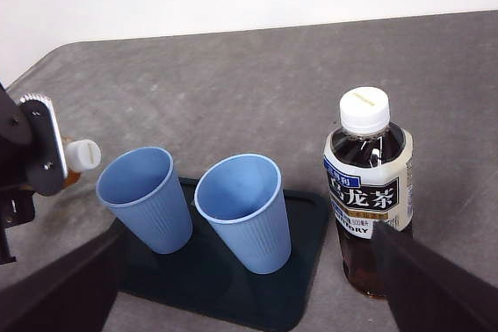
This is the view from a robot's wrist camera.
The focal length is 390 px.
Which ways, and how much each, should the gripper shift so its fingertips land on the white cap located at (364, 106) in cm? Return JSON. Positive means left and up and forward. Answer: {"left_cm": -7.2, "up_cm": 0.1, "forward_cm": 13.6}
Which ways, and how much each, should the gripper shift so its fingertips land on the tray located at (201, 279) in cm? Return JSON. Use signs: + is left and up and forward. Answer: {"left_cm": 5.2, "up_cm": -21.7, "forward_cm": 23.2}
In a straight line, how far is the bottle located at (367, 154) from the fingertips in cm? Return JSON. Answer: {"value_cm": 15.6}
